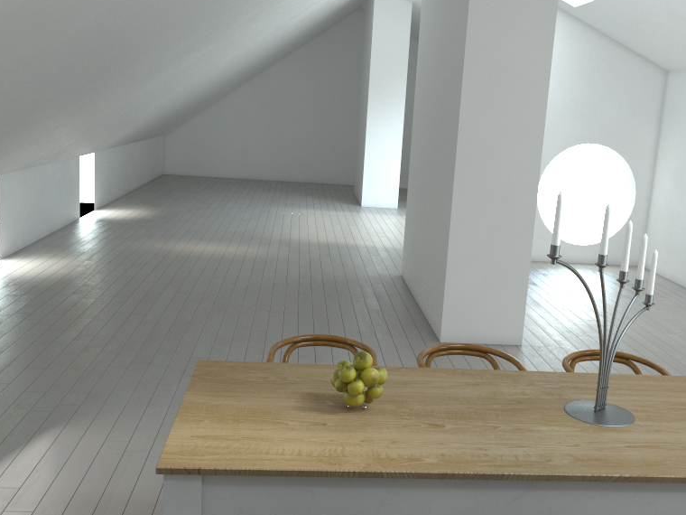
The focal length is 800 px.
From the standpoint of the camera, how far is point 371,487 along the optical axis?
2.49 meters

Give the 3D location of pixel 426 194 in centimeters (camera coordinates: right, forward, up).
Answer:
(81, 774, 61)

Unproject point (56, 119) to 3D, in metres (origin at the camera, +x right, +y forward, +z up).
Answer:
(-2.65, 7.58, 1.27)

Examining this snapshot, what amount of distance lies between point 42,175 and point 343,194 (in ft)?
26.3

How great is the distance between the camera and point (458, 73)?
6456 mm

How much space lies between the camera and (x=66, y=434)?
14.8ft

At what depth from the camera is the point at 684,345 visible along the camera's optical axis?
698 centimetres

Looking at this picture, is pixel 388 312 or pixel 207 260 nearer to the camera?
pixel 388 312

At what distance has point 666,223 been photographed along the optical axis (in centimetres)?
1013

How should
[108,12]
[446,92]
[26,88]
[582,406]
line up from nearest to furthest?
1. [582,406]
2. [108,12]
3. [26,88]
4. [446,92]

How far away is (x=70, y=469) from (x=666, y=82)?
9.05 m

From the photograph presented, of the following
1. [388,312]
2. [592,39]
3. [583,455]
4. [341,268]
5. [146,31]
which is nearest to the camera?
[583,455]

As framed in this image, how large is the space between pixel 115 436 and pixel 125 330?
6.93 ft

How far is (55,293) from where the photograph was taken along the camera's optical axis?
298 inches

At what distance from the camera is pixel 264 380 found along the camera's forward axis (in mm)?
3188

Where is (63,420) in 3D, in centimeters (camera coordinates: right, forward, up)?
(-161, 469, -94)

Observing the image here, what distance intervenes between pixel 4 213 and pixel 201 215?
4324 mm

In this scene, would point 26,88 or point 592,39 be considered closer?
point 26,88

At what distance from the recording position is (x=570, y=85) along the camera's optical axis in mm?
10295

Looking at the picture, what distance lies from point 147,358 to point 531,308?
13.0 ft

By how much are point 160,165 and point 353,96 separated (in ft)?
15.7

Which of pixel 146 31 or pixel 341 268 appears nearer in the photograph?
pixel 146 31

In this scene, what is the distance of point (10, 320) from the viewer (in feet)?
21.7
